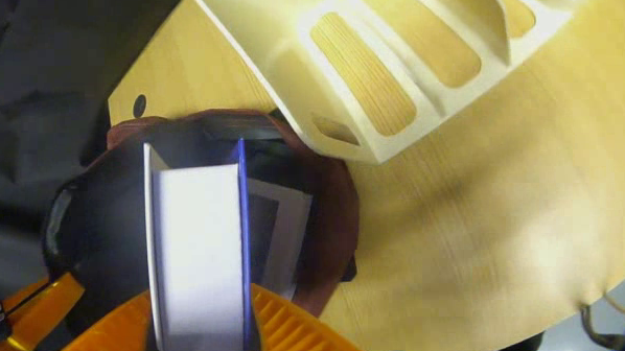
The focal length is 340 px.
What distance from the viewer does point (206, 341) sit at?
106 mm

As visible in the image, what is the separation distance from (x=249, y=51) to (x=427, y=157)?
213mm

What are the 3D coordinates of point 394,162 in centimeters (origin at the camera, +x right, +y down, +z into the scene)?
(9.1, -1.4, 35.9)

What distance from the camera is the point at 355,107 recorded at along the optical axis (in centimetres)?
36.6

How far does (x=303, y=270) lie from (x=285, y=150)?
0.151 metres

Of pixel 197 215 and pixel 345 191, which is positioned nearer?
pixel 197 215

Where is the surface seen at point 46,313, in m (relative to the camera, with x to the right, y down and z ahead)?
(-0.192, 0.134, 0.182)

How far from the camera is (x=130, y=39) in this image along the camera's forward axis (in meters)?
0.582

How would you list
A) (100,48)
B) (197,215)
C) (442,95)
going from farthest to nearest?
(100,48) > (442,95) > (197,215)

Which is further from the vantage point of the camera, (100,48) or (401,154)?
(100,48)

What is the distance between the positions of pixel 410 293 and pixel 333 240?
11.2 centimetres

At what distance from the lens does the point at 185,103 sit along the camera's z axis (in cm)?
54.8

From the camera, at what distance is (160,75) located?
600 mm

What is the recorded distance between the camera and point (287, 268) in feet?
1.173

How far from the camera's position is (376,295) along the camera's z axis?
0.354m

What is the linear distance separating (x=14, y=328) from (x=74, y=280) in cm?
7.9

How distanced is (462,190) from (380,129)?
0.114m

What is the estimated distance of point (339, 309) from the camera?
0.373 meters

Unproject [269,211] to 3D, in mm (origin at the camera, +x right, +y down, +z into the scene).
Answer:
(-46, 44, 361)

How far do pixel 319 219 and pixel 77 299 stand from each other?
247 mm

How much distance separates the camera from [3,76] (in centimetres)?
44.3

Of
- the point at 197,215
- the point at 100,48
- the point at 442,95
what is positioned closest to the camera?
the point at 197,215

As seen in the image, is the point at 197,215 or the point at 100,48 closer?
the point at 197,215
